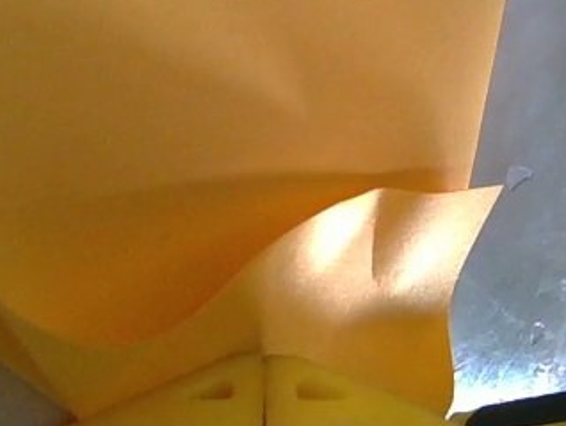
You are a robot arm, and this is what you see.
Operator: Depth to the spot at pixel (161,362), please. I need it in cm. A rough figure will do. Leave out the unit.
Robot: 8
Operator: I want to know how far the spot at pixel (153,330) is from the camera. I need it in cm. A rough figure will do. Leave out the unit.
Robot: 8
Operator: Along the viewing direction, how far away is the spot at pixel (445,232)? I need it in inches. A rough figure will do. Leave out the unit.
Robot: 5
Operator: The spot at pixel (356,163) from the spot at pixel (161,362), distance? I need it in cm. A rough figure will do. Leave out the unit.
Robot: 4
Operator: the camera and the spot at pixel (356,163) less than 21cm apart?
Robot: yes
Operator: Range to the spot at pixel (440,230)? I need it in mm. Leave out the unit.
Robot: 120
